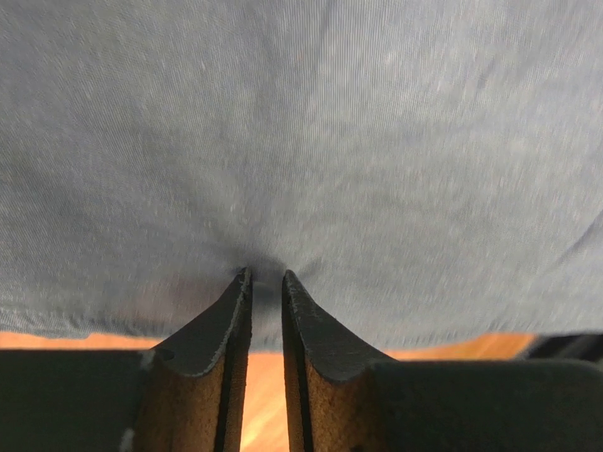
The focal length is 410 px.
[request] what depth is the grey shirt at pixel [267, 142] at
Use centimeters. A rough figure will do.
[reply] Estimated at 12 cm.
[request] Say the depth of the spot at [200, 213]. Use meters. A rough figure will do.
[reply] Maybe 0.13 m.
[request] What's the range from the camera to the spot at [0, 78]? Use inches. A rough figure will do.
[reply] It's about 4 in away.
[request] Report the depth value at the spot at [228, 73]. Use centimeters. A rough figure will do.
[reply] About 11 cm from the camera.
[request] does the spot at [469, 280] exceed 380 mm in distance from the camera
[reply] no
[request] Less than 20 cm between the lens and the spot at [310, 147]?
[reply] yes
